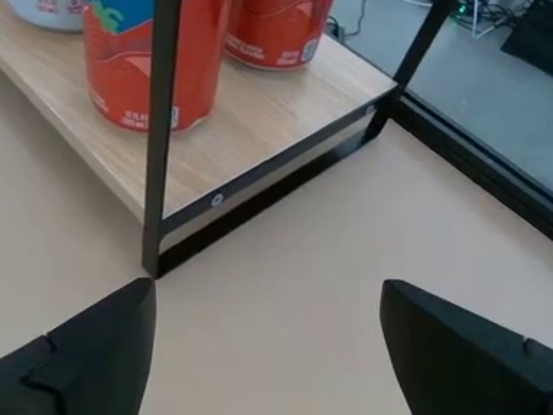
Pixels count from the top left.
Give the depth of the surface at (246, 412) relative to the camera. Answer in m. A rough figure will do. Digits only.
0.21
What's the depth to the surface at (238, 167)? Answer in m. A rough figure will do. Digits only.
0.24
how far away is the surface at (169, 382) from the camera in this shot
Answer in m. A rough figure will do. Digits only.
0.21
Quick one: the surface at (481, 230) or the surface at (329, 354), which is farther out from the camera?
surface at (481, 230)
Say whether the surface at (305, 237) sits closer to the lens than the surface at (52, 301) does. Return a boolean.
False
